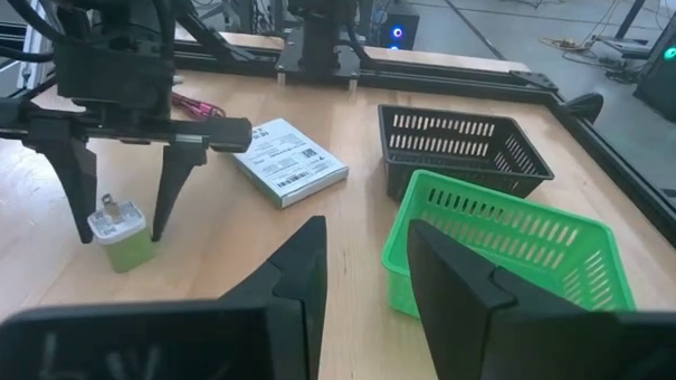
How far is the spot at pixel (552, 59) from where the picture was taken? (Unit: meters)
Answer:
The camera is 3.356 meters from the spot at pixel (552, 59).
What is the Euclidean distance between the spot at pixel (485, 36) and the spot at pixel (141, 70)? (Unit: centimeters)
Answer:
Looks like 399.0 centimeters.
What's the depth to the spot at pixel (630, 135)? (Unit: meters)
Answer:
About 2.364 meters from the camera.
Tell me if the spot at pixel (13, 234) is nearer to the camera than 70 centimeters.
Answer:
yes
